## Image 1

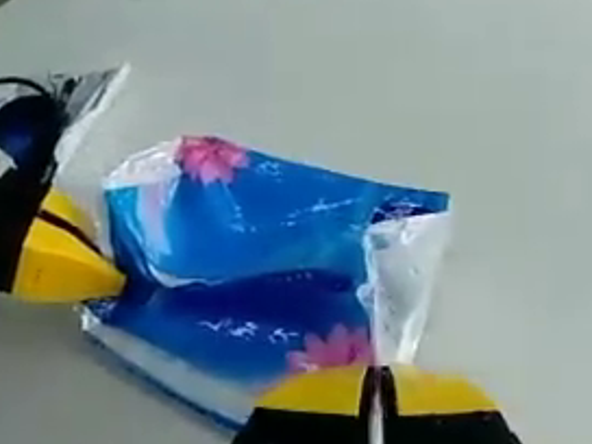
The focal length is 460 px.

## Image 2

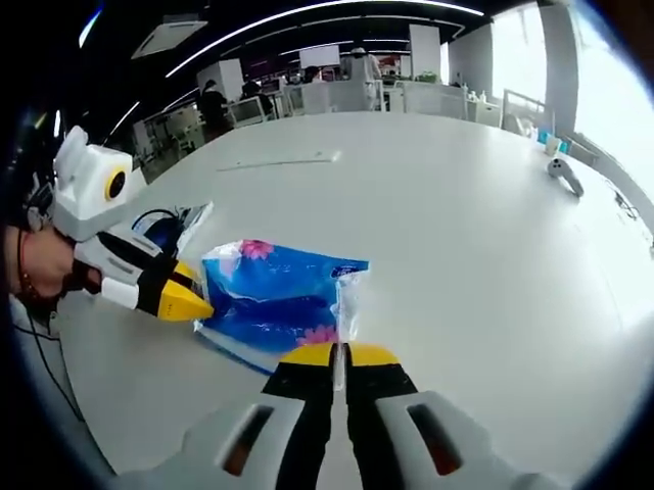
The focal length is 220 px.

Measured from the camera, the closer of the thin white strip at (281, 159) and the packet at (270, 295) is the packet.
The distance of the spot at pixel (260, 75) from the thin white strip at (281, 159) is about 3468 millimeters.
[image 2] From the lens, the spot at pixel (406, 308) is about 154 millimeters away.
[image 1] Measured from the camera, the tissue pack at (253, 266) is 172 millimeters away.
